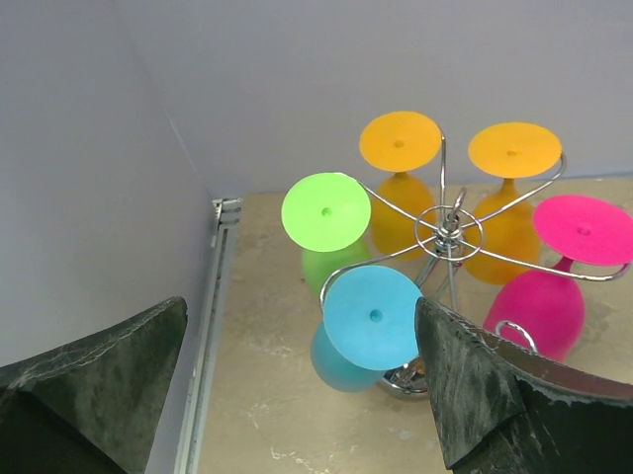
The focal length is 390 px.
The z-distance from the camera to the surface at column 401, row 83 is 0.595 meters.
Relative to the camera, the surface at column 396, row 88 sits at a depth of 0.601 meters.
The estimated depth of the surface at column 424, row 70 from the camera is 0.576 meters.
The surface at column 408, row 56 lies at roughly 0.559 meters from the camera.
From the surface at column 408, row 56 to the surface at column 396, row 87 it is 0.051 meters.
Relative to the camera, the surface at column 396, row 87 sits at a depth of 0.599 meters.
